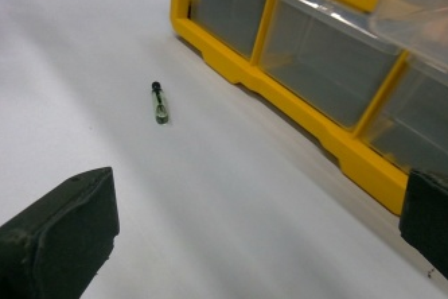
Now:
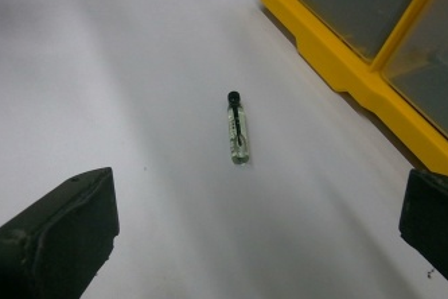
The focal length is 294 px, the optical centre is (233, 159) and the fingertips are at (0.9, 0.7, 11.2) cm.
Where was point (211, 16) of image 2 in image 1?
[137, 41]
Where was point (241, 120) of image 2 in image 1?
[162, 97]
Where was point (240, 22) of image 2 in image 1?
[159, 44]
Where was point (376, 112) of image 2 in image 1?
[259, 91]
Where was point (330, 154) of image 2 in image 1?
[229, 118]
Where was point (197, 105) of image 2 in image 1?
[128, 92]
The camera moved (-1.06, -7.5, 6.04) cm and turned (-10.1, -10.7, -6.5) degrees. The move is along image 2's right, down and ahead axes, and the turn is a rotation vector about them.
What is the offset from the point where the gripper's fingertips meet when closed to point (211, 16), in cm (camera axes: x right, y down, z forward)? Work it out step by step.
Match in image 1: (137, 41)
Lens distortion: small
Without the rotation = (137, 41) rotated by (10.1, 10.7, 6.5) degrees = (206, -26)
Disparity in y = -26 - 16 = -42 px
Pixels from centre = -26 - 159 = -185 px
Depth = (focal length * move down - pixels from centre * move ahead) / disparity = (294 * (-7.5) - (-185) * 6.04) / (-42) = (-2205 - (-1117.4)) / (-42) = -1087.6 / (-42) = 25.9 cm
Right of the camera = (x - centre x) * depth / focal length = (211 - 233) * 25.9 / 294 = -1.9 cm
Down from the camera = (y - centre y) * depth / focal length = (16 - 159) * 25.9 / 294 = -12.6 cm
From the fingertips = (right, down, depth) - fingertips = (-1.9, -12.6, 25.9) - (0.9, 0.7, 11.2) = (-2.8, -13.3, 14.7) cm
Between the fingers? no
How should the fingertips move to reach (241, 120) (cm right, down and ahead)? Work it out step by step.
Match in image 1: (162, 97)
Lens distortion: small
Without the rotation = (162, 97) rotated by (10.1, 10.7, 6.5) degrees = (227, 38)
Disparity in y = 38 - 120 = -82 px
Pixels from centre = 38 - 159 = -121 px
Depth = (focal length * move down - pixels from centre * move ahead) / disparity = (294 * (-7.5) - (-121) * 6.04) / (-82) = (-2205 - (-730.84)) / (-82) = -1474.16 / (-82) = 18.0 cm
Right of the camera = (x - centre x) * depth / focal length = (241 - 233) * 18.0 / 294 = 0.5 cm
Down from the camera = (y - centre y) * depth / focal length = (120 - 159) * 18.0 / 294 = -2.4 cm
From the fingertips = (right, down, depth) - fingertips = (0.5, -2.4, 18.0) - (0.9, 0.7, 11.2) = (-0.4, -3.1, 6.8) cm
Between the fingers? no
